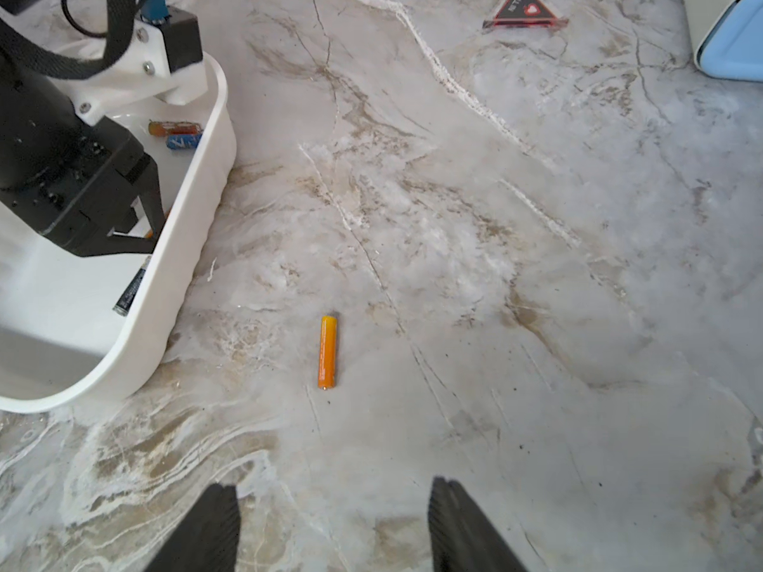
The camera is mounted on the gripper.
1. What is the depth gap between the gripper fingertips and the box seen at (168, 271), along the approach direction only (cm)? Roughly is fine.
16
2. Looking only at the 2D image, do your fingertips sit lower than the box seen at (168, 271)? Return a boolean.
True
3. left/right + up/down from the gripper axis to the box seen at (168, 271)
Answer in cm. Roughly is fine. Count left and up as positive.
[+10, -3]
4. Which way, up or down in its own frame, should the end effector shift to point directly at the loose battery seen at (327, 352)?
down
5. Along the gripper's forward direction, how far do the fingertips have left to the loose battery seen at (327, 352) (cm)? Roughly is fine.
15
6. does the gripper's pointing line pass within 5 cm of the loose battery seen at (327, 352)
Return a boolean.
False
